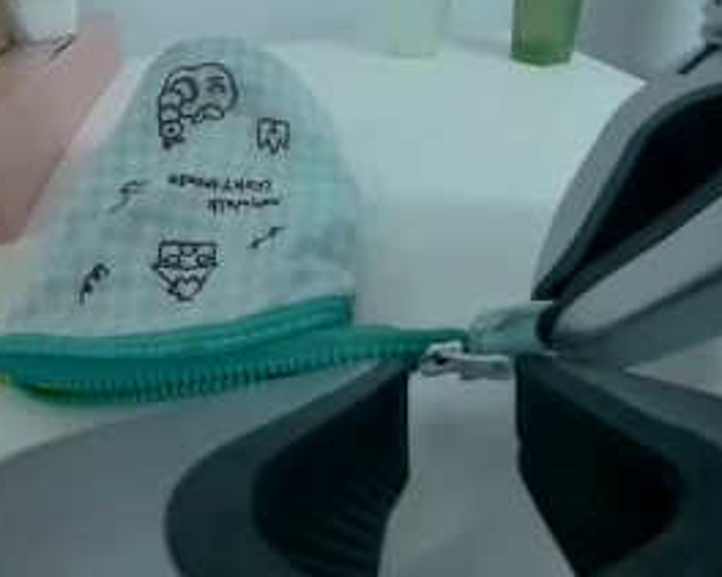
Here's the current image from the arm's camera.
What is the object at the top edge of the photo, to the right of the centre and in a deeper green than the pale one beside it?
It appears to be a green, translucent cup or similar container.

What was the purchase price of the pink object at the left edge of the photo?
The photo does not show its price.

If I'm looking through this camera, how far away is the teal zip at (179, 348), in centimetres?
13.1

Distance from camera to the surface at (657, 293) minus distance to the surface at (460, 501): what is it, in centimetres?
-3.7

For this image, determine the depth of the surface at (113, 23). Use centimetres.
37.4

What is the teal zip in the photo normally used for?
A zip is normally used to open and close an item such as a pouch.

